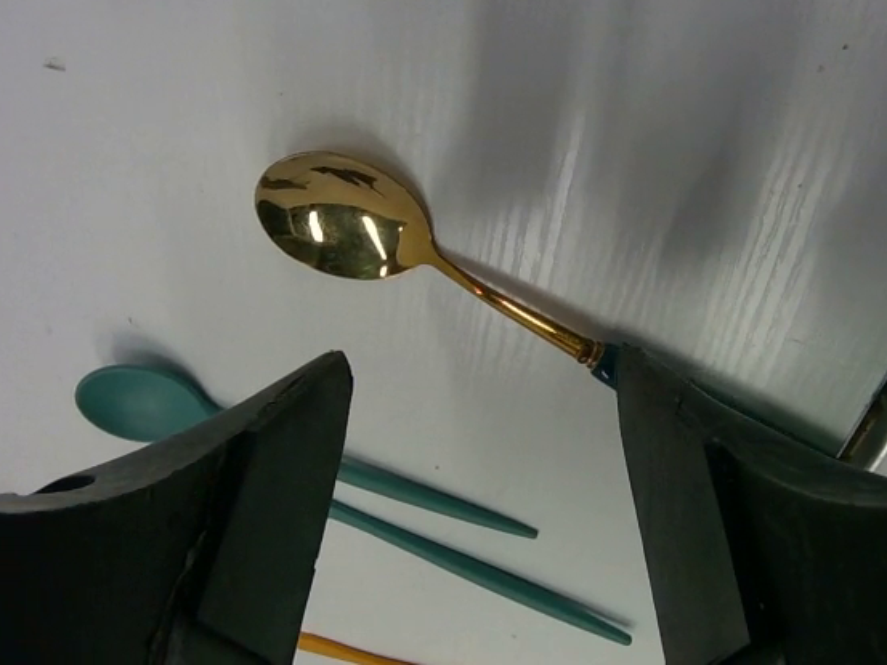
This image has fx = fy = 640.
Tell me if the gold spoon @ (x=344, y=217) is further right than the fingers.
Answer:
no
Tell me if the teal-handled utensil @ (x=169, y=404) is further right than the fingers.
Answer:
no
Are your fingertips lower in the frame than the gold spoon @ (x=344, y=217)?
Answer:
Yes.
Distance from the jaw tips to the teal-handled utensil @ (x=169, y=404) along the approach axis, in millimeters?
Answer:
38 mm more.
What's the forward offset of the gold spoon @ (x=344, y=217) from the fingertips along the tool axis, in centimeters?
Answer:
3.8 cm more.
